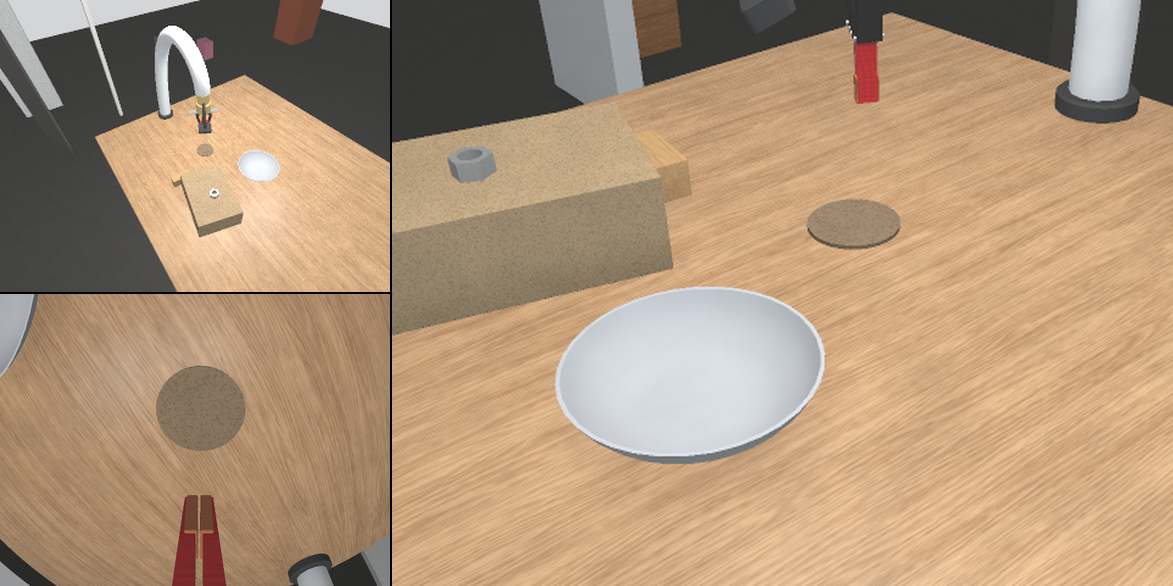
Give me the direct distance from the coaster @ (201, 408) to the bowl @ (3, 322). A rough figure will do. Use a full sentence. The 3D distance between the coaster @ (201, 408) and the bowl @ (3, 322) comes to 27 cm.
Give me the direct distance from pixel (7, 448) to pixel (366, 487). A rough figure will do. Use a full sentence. The 3D distance between pixel (7, 448) and pixel (366, 487) comes to 54 cm.
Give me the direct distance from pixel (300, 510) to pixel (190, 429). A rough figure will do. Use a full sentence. The 3D distance between pixel (300, 510) and pixel (190, 429) comes to 19 cm.
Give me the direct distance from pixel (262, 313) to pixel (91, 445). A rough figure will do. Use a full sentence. The 3D distance between pixel (262, 313) and pixel (91, 445) comes to 23 cm.
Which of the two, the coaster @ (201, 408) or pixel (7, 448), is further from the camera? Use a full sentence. Depth comparison of the coaster @ (201, 408) and pixel (7, 448): the farther is pixel (7, 448).
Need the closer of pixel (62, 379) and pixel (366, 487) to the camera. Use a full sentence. Of pixel (62, 379) and pixel (366, 487), nearest the camera position is pixel (62, 379).
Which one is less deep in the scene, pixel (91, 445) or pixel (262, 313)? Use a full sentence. Of pixel (91, 445) and pixel (262, 313), the camera is closer to pixel (262, 313).
